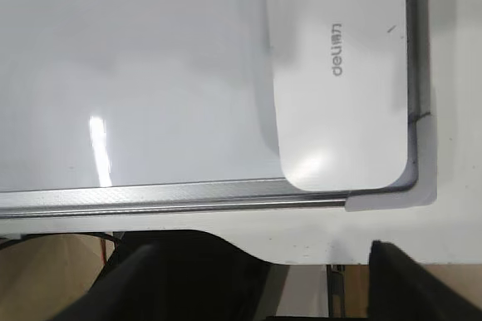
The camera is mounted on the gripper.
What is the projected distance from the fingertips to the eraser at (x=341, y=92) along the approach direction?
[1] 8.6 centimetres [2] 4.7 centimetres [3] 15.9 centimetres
[1]
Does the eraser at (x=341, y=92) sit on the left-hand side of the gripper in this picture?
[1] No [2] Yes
[1]
